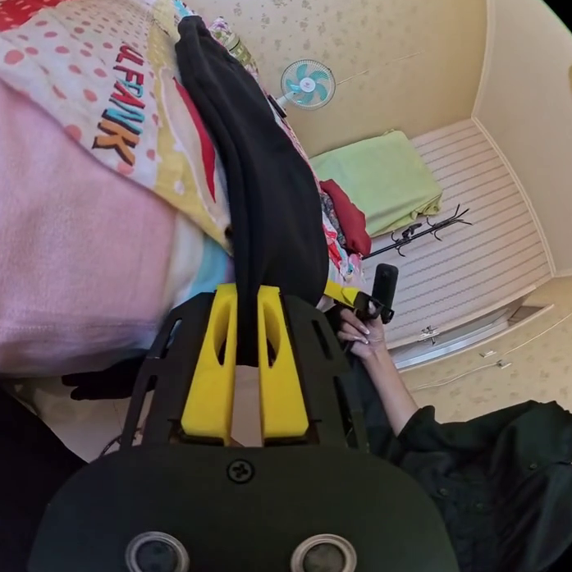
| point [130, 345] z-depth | 124 mm. |
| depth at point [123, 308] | 101 mm. |
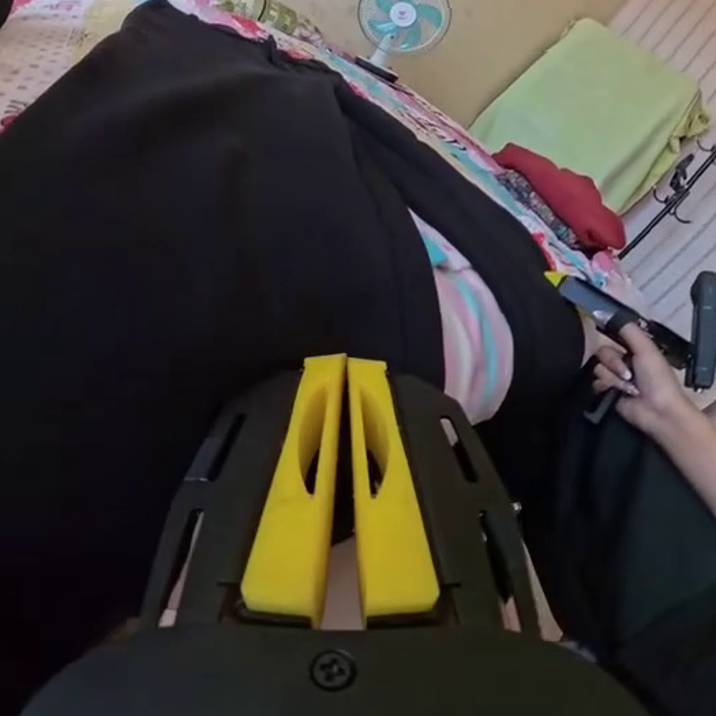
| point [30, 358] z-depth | 90 mm. |
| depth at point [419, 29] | 1239 mm. |
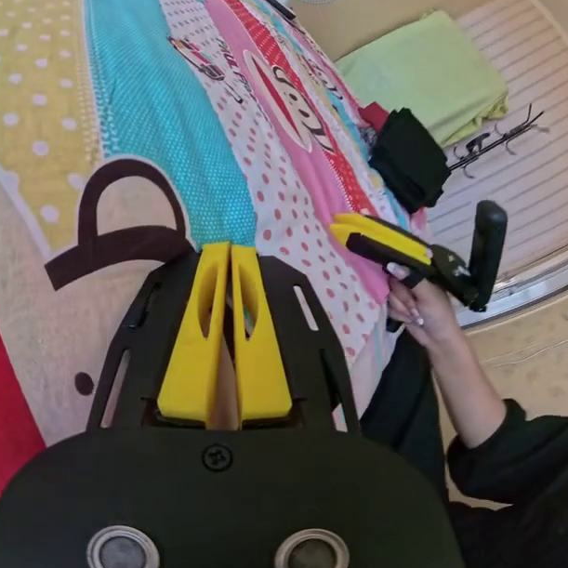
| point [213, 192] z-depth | 153 mm. |
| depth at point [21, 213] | 61 mm. |
